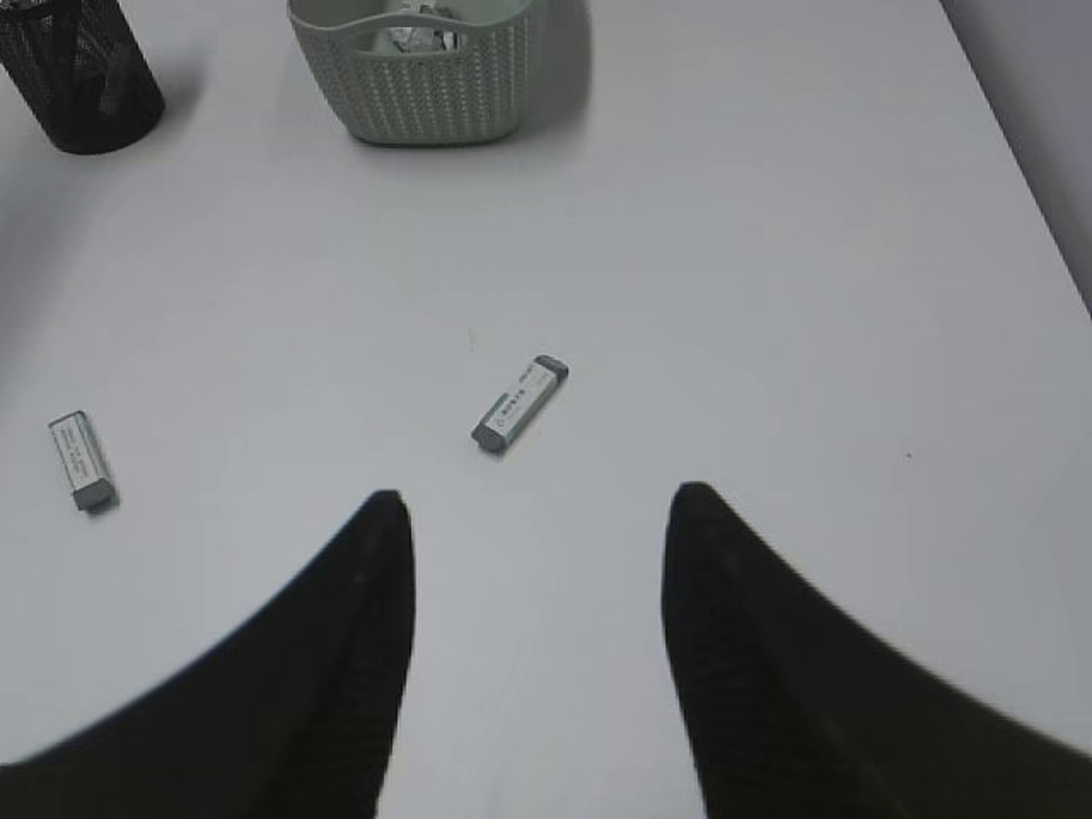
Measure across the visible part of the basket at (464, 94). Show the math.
True size ~ 13.2 cm
Edges: (313, 72), (538, 72)
Apparent size = 538 - 313 = 225 px
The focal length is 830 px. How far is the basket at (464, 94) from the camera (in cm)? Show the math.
Distance = focal length * true size / apparent size = 830 * 13.2 / 225 = 48.7 cm
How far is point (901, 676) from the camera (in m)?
0.074
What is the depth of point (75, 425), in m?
0.410
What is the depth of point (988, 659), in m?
0.338
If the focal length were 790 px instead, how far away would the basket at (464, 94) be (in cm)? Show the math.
Distance = focal length * true size / apparent size = 790 * 13.2 / 225 = 46.3 cm
